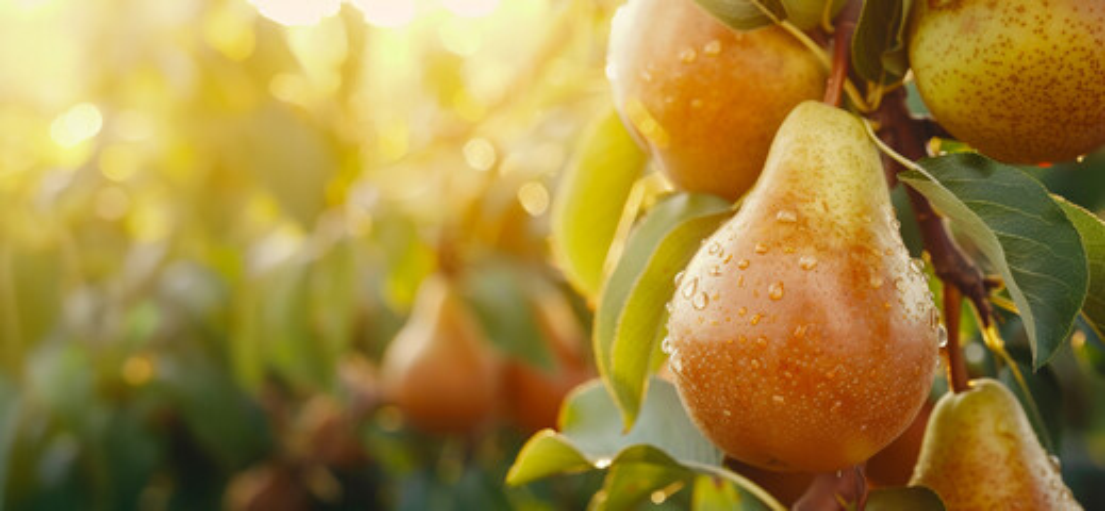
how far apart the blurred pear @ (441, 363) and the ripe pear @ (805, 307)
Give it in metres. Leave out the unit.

0.619

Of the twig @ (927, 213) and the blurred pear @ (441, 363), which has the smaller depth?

twig

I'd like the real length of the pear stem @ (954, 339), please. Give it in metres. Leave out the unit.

0.029

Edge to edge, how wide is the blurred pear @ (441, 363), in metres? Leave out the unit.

0.065

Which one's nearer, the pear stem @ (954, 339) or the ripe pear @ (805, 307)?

ripe pear

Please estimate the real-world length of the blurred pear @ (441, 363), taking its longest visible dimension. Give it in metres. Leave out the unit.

0.091

